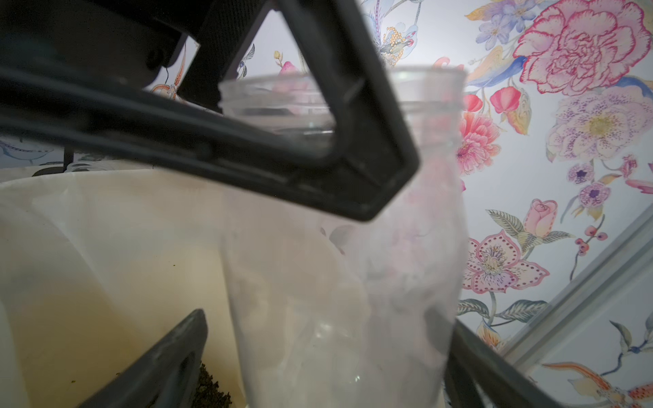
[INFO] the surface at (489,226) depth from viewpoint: 0.475 metres
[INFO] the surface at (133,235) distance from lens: 0.232 metres
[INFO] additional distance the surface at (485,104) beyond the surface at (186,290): 0.132 metres
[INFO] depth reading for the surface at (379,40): 0.480 metres
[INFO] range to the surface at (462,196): 0.480 metres
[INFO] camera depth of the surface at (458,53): 0.439 metres
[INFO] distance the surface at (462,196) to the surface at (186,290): 0.525 metres
